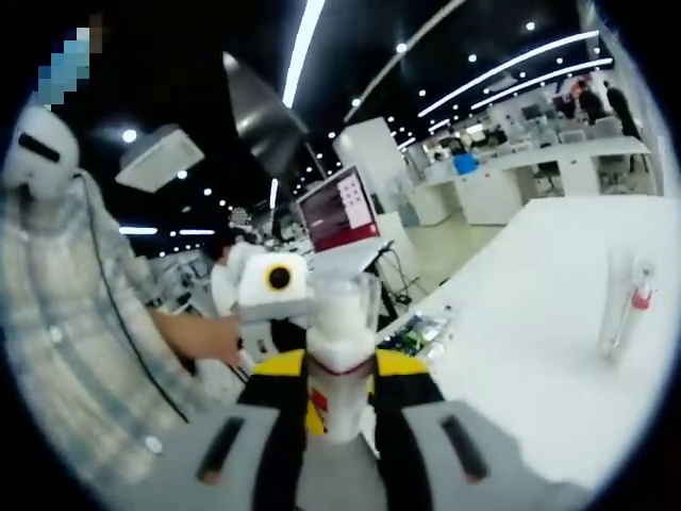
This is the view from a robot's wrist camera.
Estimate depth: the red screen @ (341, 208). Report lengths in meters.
0.70 m
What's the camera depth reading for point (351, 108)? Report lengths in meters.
3.80 m
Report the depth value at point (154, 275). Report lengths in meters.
3.79 m
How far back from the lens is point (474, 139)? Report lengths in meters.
4.11 m
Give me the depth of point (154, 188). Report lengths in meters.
2.27 m
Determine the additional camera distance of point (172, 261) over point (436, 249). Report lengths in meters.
1.57 m
